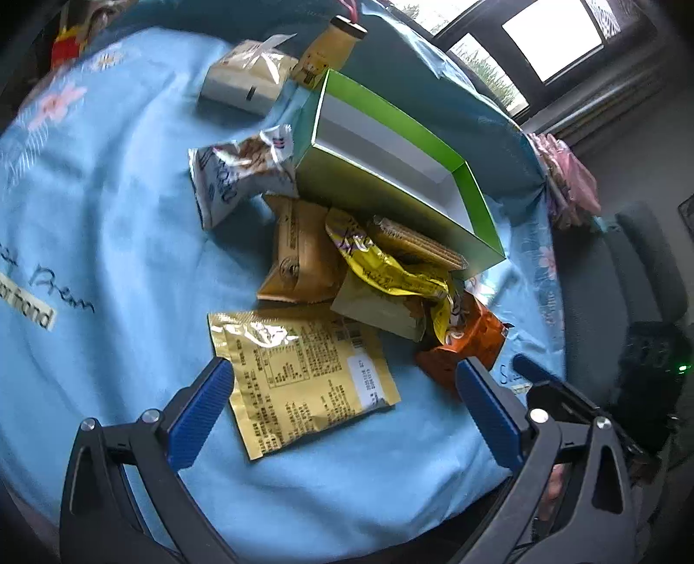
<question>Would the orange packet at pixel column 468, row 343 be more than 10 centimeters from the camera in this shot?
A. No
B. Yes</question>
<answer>B. Yes</answer>
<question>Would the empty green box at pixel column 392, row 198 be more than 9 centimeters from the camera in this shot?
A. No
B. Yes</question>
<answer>B. Yes</answer>
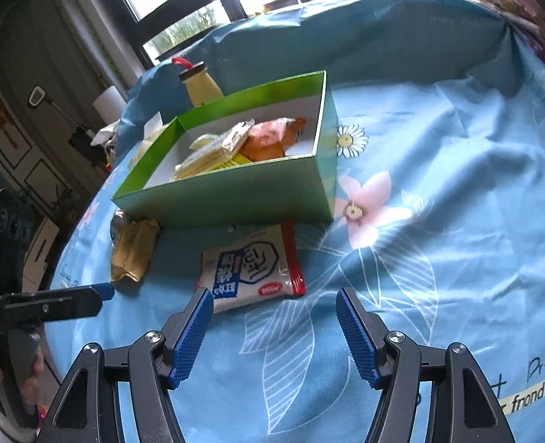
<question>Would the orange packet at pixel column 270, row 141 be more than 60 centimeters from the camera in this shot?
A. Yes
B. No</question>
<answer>B. No</answer>
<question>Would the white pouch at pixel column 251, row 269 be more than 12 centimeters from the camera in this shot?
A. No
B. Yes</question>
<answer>B. Yes</answer>
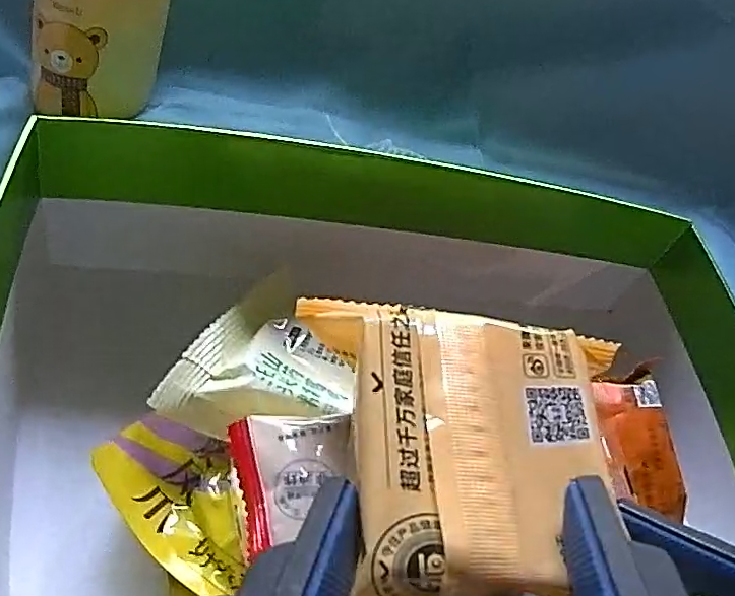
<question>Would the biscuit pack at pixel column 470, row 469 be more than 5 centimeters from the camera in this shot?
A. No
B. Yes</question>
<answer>B. Yes</answer>
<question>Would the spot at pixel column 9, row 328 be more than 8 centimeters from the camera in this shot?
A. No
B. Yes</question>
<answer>B. Yes</answer>
